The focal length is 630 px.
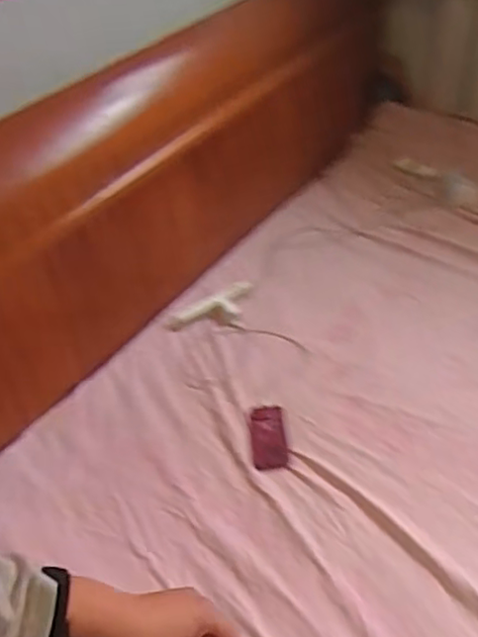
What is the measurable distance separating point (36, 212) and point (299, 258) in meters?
0.724

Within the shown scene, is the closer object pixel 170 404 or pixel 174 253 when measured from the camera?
pixel 170 404

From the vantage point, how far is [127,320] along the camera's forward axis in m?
1.592

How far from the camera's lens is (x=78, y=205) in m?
1.177

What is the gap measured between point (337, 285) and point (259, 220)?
1.101 ft

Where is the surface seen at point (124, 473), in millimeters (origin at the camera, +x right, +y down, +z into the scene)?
(-225, 303, 1227)

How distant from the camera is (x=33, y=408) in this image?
1453 millimetres

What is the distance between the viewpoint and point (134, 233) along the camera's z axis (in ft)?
4.547

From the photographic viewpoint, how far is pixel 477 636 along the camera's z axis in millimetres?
977

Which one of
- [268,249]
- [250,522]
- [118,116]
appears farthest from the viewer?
[268,249]

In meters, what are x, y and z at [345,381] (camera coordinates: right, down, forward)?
(0.231, 0.136, 1.359)

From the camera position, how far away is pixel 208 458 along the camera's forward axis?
1261 mm

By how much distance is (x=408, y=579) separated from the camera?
1043 mm

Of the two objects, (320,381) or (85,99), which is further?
(320,381)

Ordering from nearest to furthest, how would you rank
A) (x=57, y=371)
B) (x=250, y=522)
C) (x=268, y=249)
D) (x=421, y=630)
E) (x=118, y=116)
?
(x=421, y=630) < (x=250, y=522) < (x=118, y=116) < (x=57, y=371) < (x=268, y=249)

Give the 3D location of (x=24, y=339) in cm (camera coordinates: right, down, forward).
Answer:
(-45.7, 4.5, 133.3)

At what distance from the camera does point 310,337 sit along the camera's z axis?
1449 mm

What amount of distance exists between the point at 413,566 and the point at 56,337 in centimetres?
87.1

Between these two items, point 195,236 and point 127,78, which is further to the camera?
point 195,236

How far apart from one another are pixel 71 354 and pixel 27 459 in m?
0.309

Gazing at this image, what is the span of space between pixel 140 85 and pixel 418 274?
2.644 ft

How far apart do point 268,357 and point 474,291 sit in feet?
1.786

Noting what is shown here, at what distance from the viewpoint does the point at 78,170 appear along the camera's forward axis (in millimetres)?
1191
